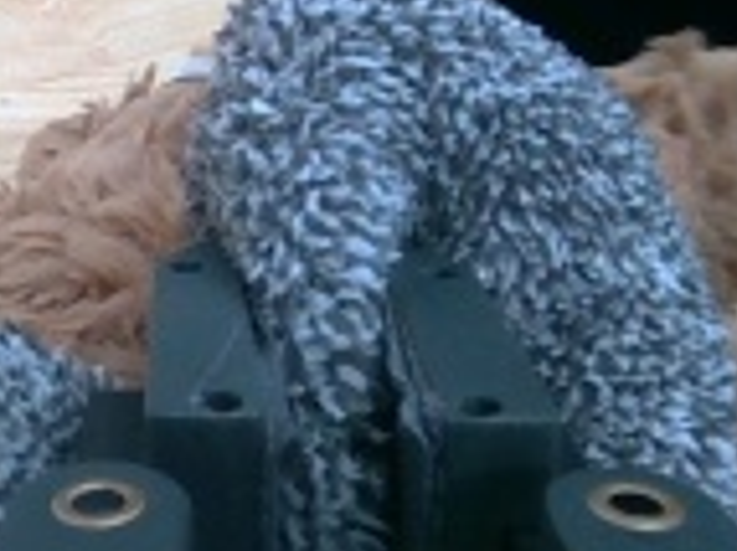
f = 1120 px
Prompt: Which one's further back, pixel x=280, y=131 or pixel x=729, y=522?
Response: pixel x=280, y=131

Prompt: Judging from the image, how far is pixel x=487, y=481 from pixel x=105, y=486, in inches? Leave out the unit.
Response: 1

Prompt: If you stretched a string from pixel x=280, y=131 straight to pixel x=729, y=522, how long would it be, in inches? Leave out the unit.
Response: 2

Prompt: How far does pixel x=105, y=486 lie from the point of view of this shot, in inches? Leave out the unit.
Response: 3

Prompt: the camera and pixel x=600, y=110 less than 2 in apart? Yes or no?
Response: no

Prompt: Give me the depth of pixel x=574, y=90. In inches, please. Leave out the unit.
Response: 5

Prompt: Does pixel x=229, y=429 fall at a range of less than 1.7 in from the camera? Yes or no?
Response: no

